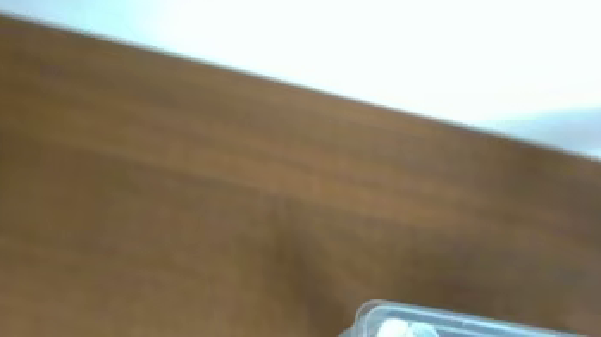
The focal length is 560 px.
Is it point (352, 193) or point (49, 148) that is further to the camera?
point (352, 193)

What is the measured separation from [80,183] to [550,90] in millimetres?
524

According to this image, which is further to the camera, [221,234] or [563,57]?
[563,57]

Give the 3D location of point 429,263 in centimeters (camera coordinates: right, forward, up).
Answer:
(13.8, 63.8, -10.6)

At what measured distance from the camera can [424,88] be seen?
68.9 cm

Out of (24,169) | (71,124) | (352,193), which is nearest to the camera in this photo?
(24,169)

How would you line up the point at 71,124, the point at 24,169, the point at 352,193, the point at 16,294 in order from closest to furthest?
the point at 16,294 → the point at 24,169 → the point at 71,124 → the point at 352,193

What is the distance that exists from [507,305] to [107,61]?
0.529m

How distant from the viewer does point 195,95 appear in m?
0.657

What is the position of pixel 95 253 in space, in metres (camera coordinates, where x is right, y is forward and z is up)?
(-0.209, 0.542, -0.086)

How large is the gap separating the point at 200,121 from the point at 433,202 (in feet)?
0.929

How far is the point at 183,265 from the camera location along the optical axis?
0.561 metres

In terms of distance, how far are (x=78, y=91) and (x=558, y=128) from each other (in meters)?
0.570

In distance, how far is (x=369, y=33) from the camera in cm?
61.9

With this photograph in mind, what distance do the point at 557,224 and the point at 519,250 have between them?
2.57 inches

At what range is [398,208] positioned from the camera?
65.8 cm

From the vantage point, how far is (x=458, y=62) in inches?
25.46

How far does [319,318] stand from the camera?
57.5 centimetres

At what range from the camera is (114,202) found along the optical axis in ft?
1.876

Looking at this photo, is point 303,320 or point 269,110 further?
point 269,110

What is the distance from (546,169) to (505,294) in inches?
7.13

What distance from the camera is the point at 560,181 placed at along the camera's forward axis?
73.5 cm

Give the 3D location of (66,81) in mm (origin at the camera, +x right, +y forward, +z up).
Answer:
(-270, 620, 102)
